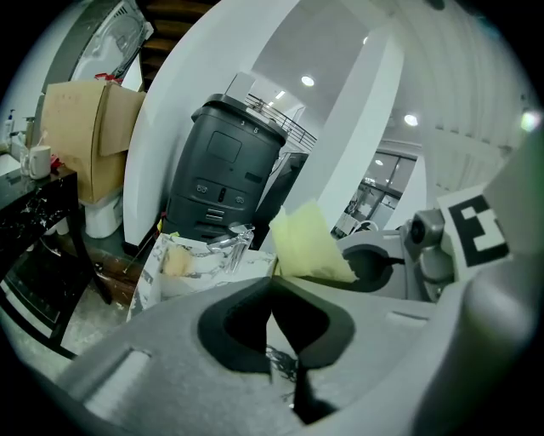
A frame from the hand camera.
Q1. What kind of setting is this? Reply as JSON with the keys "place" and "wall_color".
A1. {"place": "indoors", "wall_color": "white"}

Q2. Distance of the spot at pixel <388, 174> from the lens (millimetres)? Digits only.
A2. 4295

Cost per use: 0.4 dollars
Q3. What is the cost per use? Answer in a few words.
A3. 0.4 dollars

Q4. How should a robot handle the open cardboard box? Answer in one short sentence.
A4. Hold it by its sides and keep it upright so that nothing falls out.

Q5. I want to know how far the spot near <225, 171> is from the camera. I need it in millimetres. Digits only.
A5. 654

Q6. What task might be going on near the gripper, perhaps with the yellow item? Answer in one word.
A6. Wiping

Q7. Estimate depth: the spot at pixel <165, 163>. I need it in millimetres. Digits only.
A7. 636

